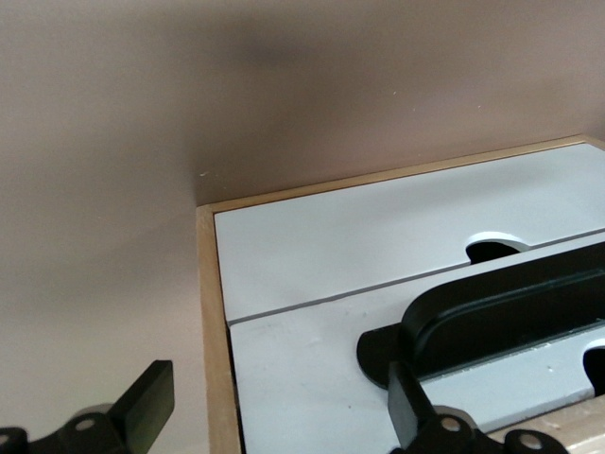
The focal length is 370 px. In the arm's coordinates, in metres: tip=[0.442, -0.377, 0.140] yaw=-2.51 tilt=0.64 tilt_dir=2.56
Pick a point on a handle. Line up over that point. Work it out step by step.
Handle: at (492, 311)
Where the gripper would land: (240, 198)
Gap right in the picture ≈ 0.097 m
Gap up in the picture ≈ 0.017 m (measured in the arm's xy plane; from this camera angle, the point appears below the landing spot)
Picture right, in the arm's axes = (cos(yaw), sin(yaw)) = (cos(-2.51), sin(-2.51)) = (-0.807, -0.590)
Picture up, in the arm's axes = (-sin(yaw), cos(yaw)) = (0.590, -0.807)
Move = gap right · picture right + gap up · picture up = 0.097 · (-0.807, -0.590) + 0.017 · (0.590, -0.807) = (-0.068, -0.071) m
Target = tip + move = (0.442, -0.377) + (-0.068, -0.071) = (0.374, -0.448) m
Distance to move = √((-0.068)² + (-0.071)²) = 0.098 m
Lined up before the move (within 0.02 m)? 0.098 ≥ 0.02, so no
